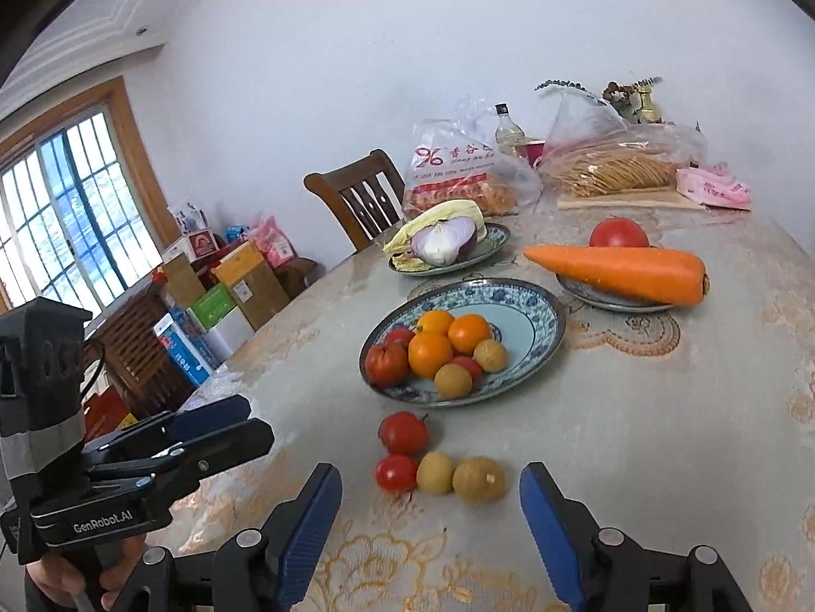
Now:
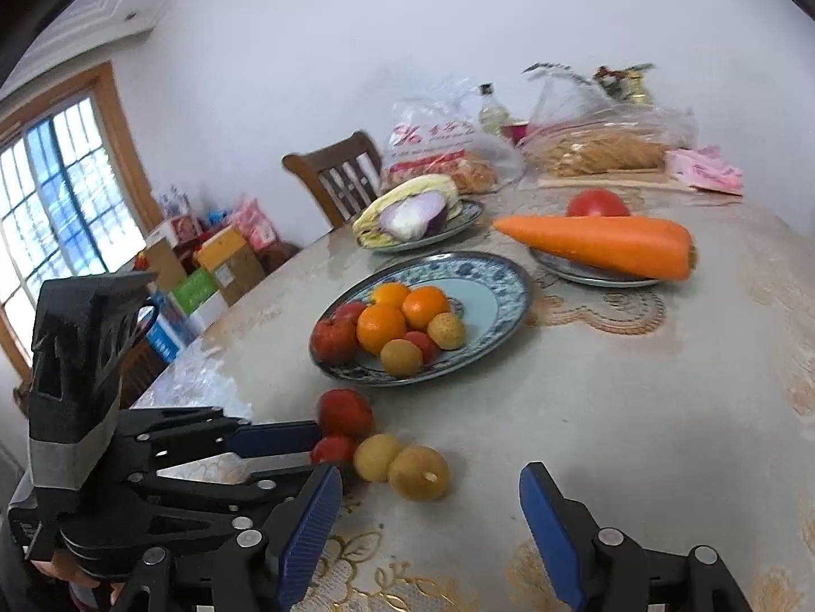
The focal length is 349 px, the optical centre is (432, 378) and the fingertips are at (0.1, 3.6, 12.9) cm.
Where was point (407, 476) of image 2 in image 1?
[464, 487]
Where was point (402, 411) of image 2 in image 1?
[455, 429]
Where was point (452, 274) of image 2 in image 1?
[487, 299]
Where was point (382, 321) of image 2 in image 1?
[430, 347]
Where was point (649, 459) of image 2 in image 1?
[667, 467]
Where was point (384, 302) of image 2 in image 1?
[431, 328]
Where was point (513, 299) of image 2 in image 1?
[546, 324]
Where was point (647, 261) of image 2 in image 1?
[664, 289]
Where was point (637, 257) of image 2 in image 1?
[655, 285]
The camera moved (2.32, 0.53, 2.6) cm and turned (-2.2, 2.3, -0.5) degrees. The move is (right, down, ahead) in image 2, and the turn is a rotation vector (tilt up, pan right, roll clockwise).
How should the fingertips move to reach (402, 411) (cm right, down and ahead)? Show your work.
In image 1: (455, 429)
Lens distortion: small
With the camera's turn undone = (455, 429) rotated by (2.2, -2.3, 0.5) degrees = (440, 415)
Parallax in x = 440 − 402 = 38 px
Pixels from centre = 440 − 432 = 8 px
Depth = (focal length × move right − pixels from centre × move ahead) ÷ parallax = (349 × 2.32 − 8 × 2.6) ÷ 38 = (809.68 − 20.8) ÷ 38 = 788.88 ÷ 38 = 20.8 cm
Right of the camera = (x − centre x) × depth ÷ focal length = (402 − 432) × 20.8 ÷ 349 = -1.8 cm
Down from the camera = (y − centre y) × depth ÷ focal length = (411 − 378) × 20.8 ÷ 349 = 2.0 cm
From the fingertips = (right, down, depth) − fingertips = (-1.8, 2.0, 20.8) − (0.1, 3.6, 12.9) = (-1.9, -1.6, 7.9) cm
Would the fingertips close on that exact spot? no
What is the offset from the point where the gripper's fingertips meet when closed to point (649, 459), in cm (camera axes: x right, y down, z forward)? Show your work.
In image 1: (667, 467)
Lens distortion: too large to triangulate
Estimated depth ≈ 14.1 cm
Right of the camera ≈ 10.4 cm
Down from the camera ≈ 3.9 cm
From the fingertips = (right, down, depth) − fingertips = (10.4, 3.9, 14.1) − (0.1, 3.6, 12.9) = (10.3, 0.3, 1.2) cm
Would the fingertips close on that exact spot? no
